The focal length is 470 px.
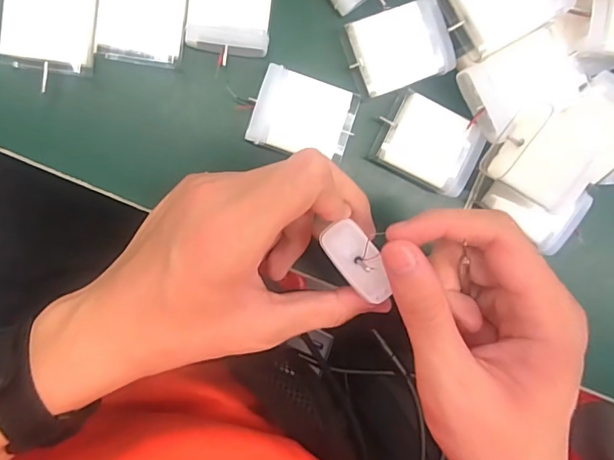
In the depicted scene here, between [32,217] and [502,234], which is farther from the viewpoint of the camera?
[32,217]

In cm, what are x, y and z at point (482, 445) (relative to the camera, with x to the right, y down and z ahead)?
(7.0, 8.6, 20.4)

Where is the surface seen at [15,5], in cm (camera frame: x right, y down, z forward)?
(-13.8, -10.6, 20.3)

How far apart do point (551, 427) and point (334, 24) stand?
21.3 centimetres

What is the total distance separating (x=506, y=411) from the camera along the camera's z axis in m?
0.20

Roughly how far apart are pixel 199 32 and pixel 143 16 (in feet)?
0.09

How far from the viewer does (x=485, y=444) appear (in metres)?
0.20

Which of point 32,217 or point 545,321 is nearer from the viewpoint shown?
point 545,321

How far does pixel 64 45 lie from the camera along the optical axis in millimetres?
213

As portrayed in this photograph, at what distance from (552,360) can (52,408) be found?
0.699 ft

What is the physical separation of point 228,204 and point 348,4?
0.13m

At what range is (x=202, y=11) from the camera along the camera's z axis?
220 mm

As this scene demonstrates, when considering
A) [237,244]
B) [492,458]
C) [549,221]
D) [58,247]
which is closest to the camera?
[237,244]

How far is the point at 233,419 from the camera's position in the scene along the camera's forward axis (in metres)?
0.35

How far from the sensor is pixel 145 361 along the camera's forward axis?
0.21 meters

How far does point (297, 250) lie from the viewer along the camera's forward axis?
24.3cm

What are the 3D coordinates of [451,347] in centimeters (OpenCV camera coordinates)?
(5.8, 4.6, 20.0)

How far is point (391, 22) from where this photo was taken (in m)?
0.23

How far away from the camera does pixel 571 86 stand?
0.23 m

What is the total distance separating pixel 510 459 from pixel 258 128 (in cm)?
18.0

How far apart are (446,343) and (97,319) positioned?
0.504 ft

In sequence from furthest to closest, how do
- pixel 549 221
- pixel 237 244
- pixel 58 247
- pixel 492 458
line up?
pixel 58 247 → pixel 549 221 → pixel 492 458 → pixel 237 244

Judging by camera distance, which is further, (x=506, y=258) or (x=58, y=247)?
(x=58, y=247)
